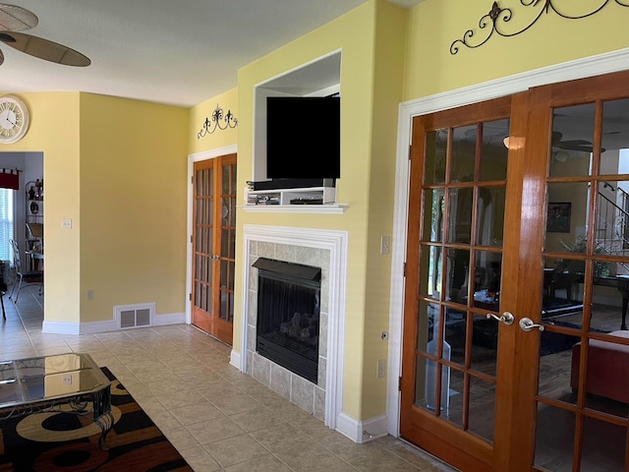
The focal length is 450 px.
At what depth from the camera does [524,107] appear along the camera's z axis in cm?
218

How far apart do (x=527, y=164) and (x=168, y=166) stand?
14.6 ft

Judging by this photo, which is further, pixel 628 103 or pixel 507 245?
pixel 507 245

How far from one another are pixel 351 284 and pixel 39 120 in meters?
4.30

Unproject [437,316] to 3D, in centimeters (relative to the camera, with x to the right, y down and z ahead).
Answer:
(73, 47, 265)

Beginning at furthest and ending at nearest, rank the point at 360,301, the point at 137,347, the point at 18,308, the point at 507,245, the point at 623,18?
the point at 18,308, the point at 137,347, the point at 360,301, the point at 507,245, the point at 623,18

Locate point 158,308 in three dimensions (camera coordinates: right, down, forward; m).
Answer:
(-1.92, 0.89, 5.54)

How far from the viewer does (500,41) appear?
228 centimetres

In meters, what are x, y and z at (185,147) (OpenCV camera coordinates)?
(-1.62, -1.12, 5.64)

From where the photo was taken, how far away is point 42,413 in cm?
310

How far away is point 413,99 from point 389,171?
0.45m

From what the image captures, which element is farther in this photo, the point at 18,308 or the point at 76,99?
the point at 18,308

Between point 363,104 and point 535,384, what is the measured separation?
180cm

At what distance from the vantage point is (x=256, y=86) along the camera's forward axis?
12.4ft

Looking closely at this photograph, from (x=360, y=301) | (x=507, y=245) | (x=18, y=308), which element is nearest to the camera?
(x=507, y=245)

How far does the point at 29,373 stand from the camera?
2949 millimetres

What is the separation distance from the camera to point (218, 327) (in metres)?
4.94

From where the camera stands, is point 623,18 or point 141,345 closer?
point 623,18

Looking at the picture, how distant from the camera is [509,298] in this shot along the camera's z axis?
2.25 meters

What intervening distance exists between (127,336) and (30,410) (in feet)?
8.46

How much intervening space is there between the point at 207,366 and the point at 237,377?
1.33ft

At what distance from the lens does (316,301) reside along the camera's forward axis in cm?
319

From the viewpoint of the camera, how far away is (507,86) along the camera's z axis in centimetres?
225
